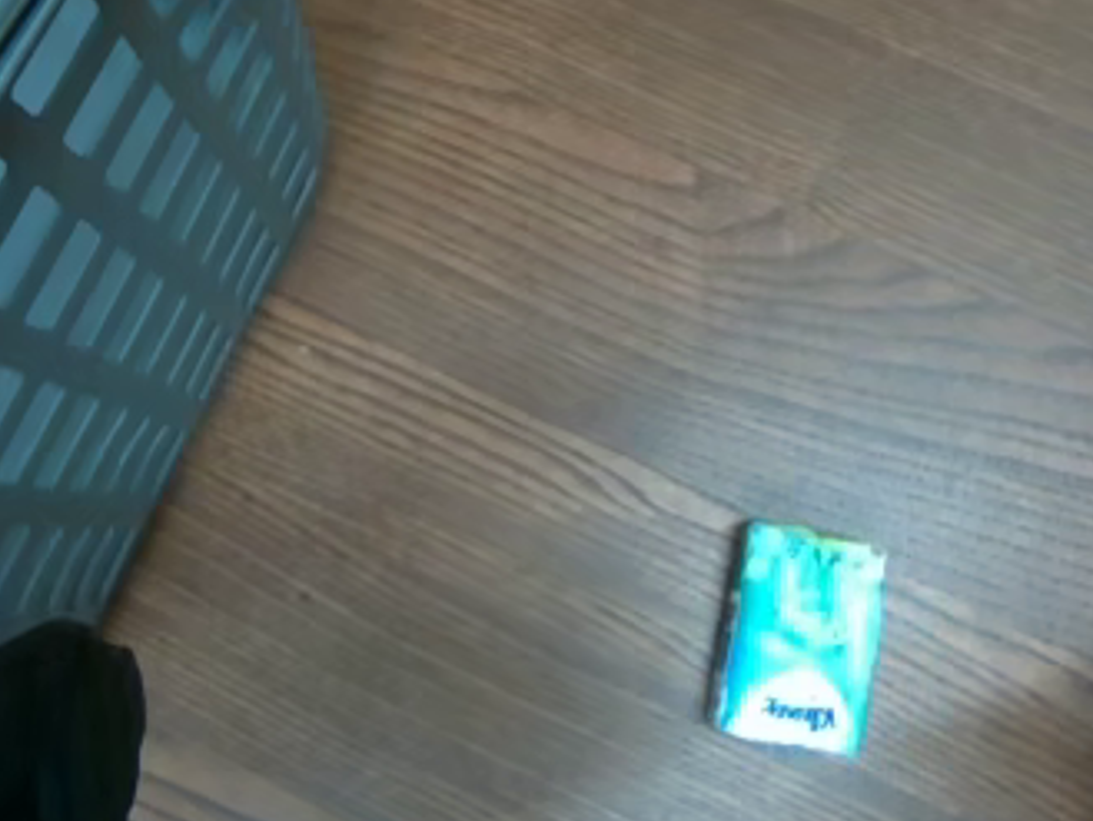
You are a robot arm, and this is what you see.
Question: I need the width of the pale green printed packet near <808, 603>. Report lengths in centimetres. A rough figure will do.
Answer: 5

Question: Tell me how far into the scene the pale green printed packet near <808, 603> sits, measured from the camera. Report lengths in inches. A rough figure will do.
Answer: 15

